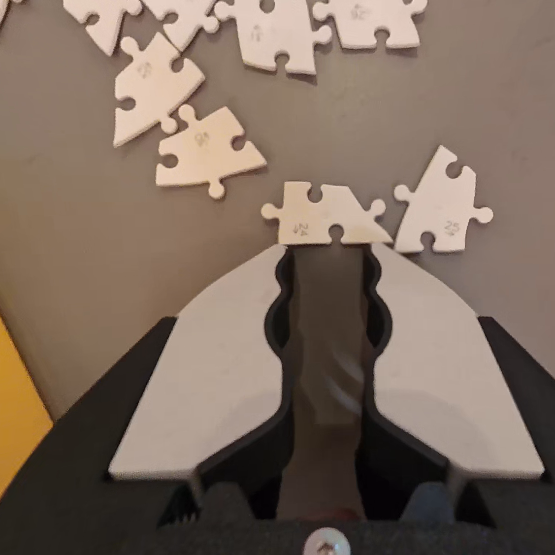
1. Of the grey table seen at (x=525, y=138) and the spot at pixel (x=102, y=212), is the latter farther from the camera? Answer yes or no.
yes
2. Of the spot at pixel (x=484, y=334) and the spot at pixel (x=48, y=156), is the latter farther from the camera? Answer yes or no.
yes
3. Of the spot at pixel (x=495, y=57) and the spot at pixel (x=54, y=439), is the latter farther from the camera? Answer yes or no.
no
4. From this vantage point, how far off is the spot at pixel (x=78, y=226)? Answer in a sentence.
The depth is 162 millimetres.
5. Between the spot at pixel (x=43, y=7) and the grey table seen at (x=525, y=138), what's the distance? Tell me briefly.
Best guess: 183 millimetres.
